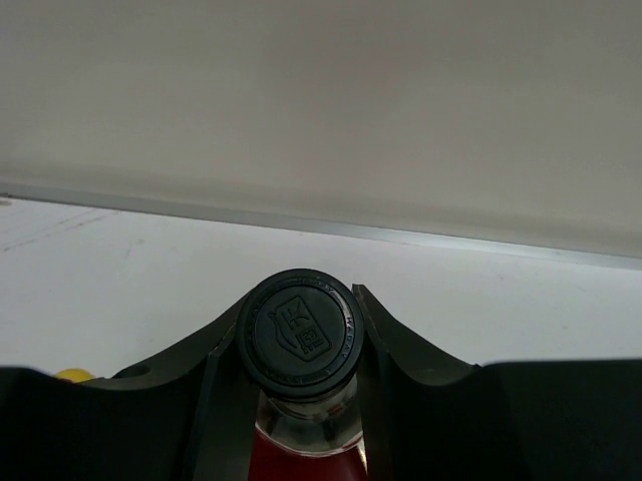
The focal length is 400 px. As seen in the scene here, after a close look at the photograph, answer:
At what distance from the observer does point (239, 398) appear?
0.10 meters

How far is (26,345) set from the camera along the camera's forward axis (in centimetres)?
45.1

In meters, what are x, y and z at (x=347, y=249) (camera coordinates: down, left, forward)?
(0.006, -0.032, 0.505)

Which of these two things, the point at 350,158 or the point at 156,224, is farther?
the point at 156,224

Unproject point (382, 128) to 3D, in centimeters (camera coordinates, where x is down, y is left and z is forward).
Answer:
(-11.7, -6.1, 39.8)

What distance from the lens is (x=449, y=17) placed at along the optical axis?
29.6 centimetres

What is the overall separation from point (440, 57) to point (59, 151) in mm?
508

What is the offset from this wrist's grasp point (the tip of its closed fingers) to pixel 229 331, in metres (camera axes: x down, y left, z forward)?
(0.003, 0.019, -0.050)

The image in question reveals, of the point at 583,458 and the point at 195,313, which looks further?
the point at 195,313

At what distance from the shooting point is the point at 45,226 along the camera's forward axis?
55.0 centimetres

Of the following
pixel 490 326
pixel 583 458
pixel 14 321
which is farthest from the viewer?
pixel 14 321

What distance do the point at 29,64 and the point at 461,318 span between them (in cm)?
54.7

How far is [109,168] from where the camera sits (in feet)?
1.80

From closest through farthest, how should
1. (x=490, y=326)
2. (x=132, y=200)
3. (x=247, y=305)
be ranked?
1. (x=247, y=305)
2. (x=490, y=326)
3. (x=132, y=200)

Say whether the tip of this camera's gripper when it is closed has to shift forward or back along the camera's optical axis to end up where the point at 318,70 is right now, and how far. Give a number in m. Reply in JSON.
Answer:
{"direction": "forward", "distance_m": 0.208}

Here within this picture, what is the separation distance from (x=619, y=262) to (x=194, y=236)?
0.54m

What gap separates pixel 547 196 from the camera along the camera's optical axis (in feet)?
1.42

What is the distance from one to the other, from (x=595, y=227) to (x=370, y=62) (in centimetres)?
33.1

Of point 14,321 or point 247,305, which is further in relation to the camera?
point 14,321

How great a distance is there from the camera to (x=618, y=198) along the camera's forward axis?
0.41 m

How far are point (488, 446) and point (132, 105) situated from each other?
1.624 ft

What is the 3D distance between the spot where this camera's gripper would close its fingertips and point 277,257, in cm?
35.8

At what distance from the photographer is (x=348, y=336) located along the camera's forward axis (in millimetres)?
100

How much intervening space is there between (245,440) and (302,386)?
0.084 feet

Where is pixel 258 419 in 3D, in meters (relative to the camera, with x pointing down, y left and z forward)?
(0.059, 0.022, 0.132)

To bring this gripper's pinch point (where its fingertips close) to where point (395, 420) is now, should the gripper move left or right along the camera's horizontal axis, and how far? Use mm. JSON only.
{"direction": "right", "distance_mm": 16}

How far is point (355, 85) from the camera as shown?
36.3 centimetres
